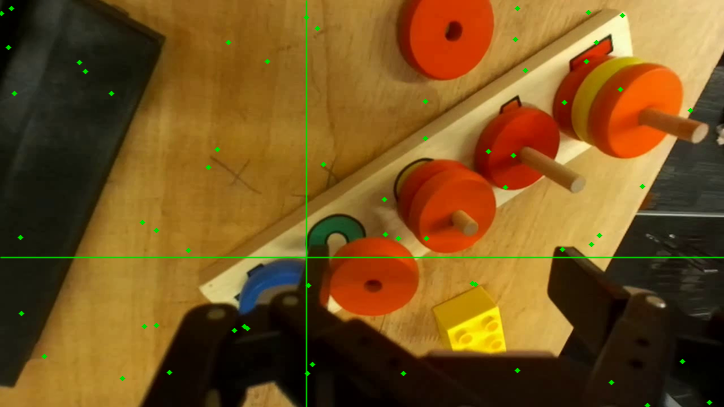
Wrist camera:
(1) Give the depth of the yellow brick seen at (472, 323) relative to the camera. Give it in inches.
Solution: Roughly 9 inches.
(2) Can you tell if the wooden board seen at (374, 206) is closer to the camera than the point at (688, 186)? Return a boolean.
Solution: true
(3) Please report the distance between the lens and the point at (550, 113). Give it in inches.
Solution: It's 7 inches away.
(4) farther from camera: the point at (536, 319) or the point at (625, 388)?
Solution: the point at (536, 319)
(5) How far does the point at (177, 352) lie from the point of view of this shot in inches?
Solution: 4 inches or so.
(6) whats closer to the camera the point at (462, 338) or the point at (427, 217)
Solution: The point at (427, 217), by the look of it.
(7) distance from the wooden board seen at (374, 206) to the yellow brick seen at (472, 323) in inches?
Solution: Looks like 4 inches.
